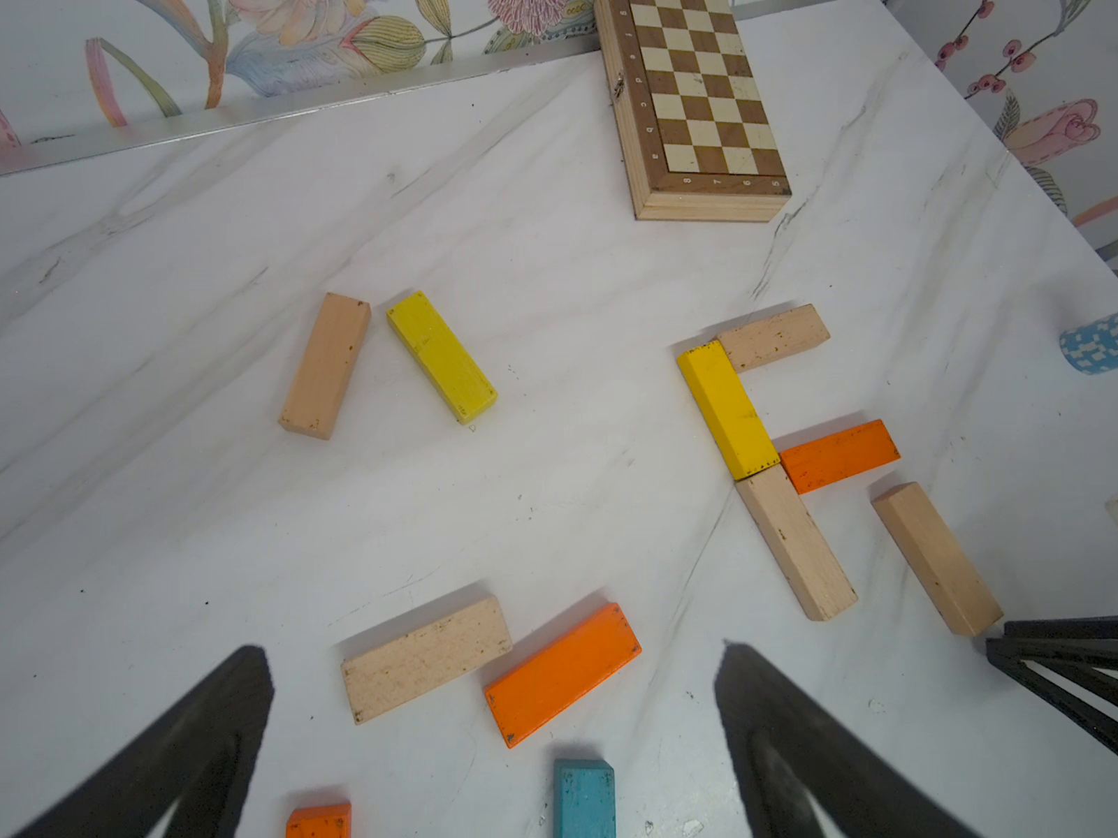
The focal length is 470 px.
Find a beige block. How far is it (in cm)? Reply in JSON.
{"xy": [444, 650], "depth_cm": 25.5}
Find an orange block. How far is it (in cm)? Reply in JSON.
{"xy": [541, 688], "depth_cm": 25.5}
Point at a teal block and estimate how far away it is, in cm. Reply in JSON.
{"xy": [583, 778], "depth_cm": 24.3}
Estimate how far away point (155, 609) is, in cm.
25.7
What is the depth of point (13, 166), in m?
0.34
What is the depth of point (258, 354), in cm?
31.0
